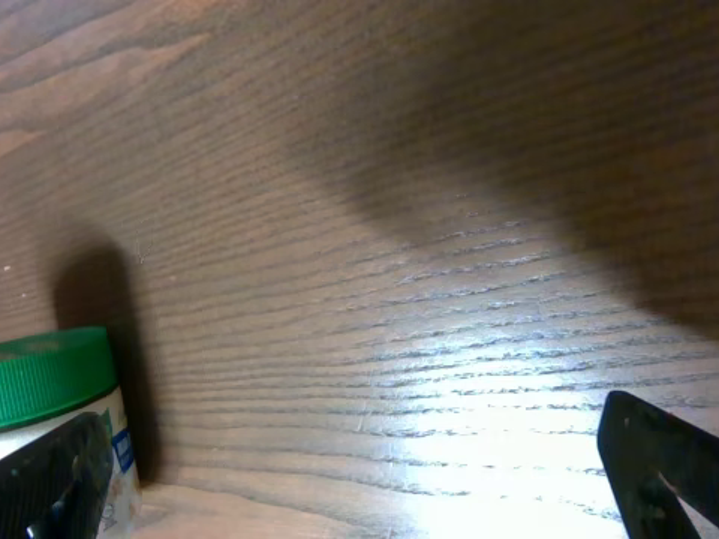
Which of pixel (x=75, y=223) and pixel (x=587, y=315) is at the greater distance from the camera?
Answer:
Pixel (x=75, y=223).
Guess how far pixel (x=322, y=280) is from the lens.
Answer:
About 162mm.
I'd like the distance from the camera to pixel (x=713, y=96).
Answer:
About 111mm.
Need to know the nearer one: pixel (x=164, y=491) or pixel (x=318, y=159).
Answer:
Pixel (x=318, y=159).
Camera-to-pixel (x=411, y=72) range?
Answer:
About 138mm.
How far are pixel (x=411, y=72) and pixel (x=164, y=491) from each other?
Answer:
About 201mm.
